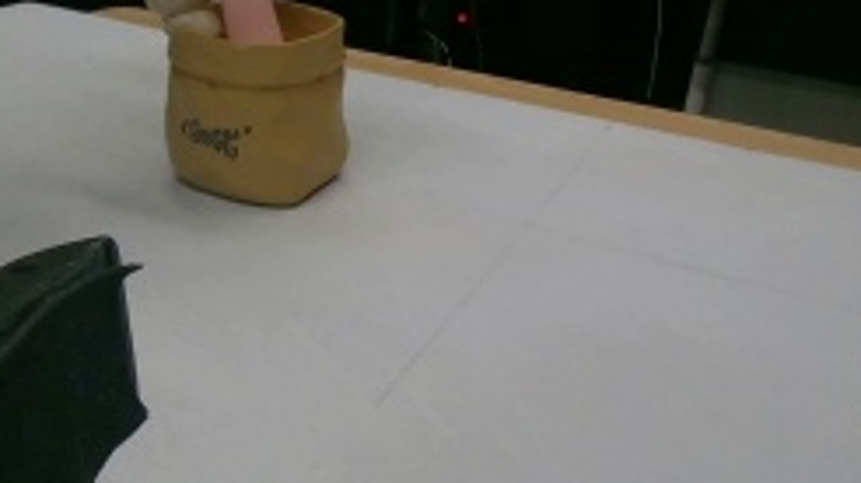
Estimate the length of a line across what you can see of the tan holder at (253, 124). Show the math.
True span: about 7.5 cm
Edge pixels: (169, 103), (341, 103)
Span in the image = 341 - 169 = 172 px
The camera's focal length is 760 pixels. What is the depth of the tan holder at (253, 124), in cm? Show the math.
Depth = focal length * true span / span in the image = 760 * 7.5 / 172 = 33.1 cm
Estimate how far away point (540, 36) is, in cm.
186.4
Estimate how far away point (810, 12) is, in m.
1.519
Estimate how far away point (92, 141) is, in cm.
40.1
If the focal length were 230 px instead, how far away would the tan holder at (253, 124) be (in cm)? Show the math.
Depth = focal length * true span / span in the image = 230 * 7.5 / 172 = 10.0 cm
